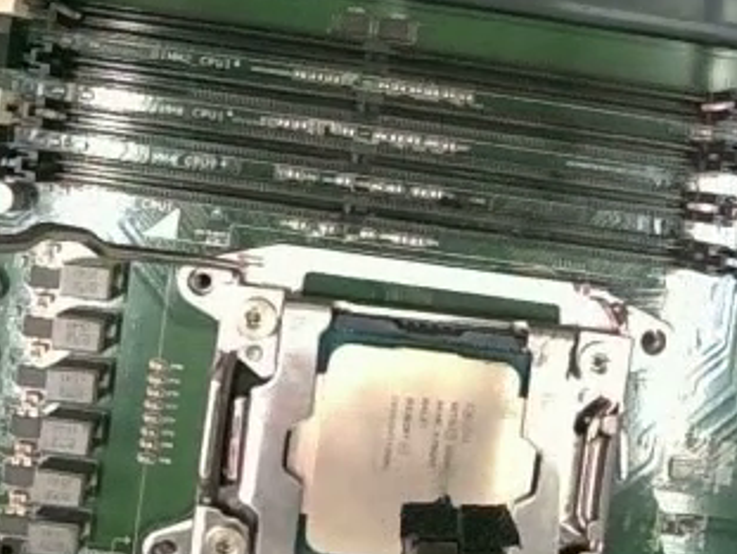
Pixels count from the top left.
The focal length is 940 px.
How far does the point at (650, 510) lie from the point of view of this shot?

8.0 in

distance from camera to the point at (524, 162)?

7.6 in

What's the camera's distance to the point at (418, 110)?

7.5 in

